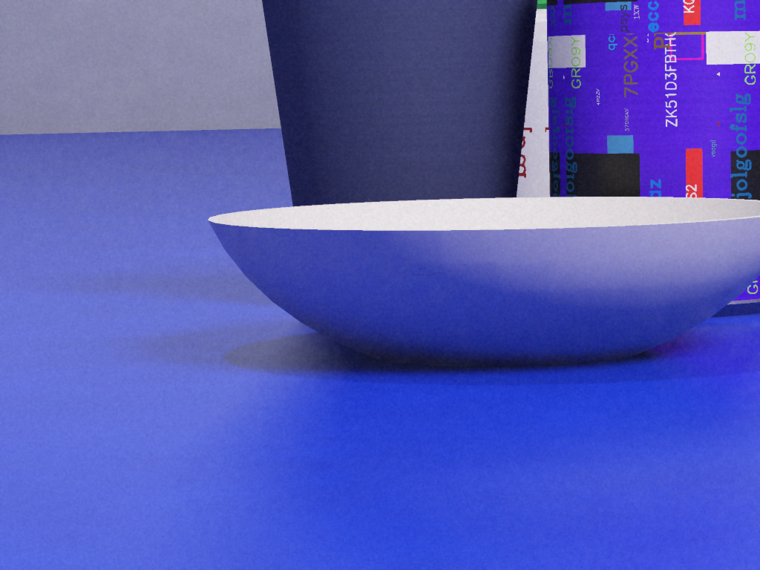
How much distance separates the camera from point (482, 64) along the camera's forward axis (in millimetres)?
828

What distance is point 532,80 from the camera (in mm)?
1026

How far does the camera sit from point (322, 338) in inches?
30.09

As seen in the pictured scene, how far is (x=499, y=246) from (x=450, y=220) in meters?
0.149

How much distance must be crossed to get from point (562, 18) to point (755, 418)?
0.264 meters

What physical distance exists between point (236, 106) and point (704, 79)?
3.037 m

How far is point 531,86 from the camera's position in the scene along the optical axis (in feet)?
3.368

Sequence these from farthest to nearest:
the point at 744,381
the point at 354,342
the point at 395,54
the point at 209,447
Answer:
the point at 395,54 → the point at 354,342 → the point at 744,381 → the point at 209,447

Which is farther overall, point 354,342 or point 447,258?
point 354,342

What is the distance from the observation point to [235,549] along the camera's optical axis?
426 mm

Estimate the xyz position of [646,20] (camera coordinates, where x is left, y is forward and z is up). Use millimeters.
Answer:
(-79, 790, 79)

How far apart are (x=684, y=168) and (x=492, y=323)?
15.7cm

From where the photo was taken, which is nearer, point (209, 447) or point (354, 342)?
point (209, 447)

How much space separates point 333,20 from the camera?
822 mm

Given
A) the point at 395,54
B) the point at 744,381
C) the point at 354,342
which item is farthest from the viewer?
the point at 395,54

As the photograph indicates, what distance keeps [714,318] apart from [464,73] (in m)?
0.109

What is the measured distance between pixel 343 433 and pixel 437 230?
89 millimetres

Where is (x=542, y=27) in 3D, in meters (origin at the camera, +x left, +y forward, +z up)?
(-0.063, 1.023, 0.099)

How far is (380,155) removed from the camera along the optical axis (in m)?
0.826

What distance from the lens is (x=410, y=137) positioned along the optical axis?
0.824m

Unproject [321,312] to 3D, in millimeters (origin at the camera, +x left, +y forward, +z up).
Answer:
(15, 675, -7)

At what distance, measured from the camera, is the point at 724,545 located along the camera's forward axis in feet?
1.378
